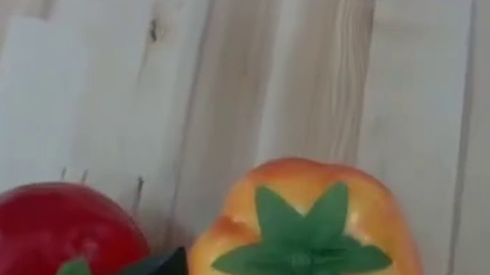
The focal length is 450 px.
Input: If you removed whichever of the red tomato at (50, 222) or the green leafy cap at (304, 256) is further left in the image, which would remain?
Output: The green leafy cap
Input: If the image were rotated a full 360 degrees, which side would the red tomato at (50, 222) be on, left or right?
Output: Left
